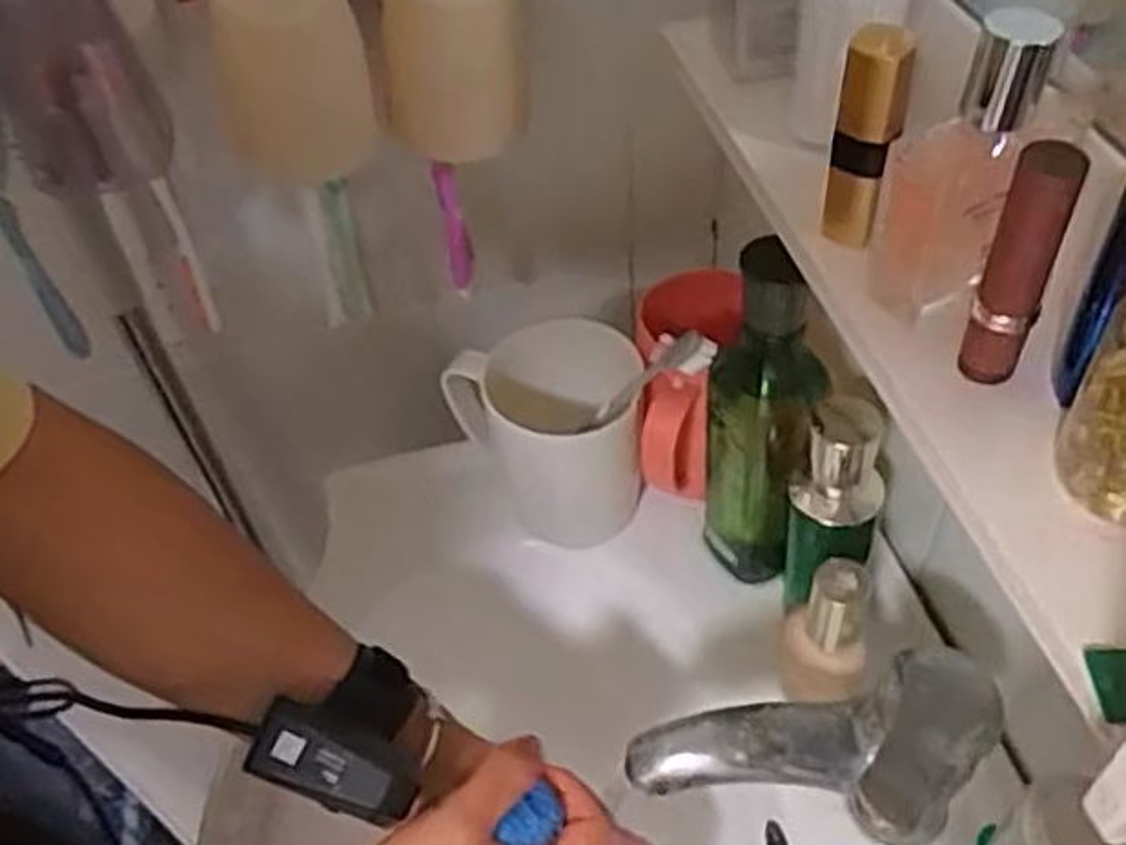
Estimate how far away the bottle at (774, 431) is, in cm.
53.9
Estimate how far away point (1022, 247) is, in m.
0.32
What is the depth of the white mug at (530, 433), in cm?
61.9
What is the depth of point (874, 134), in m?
0.36
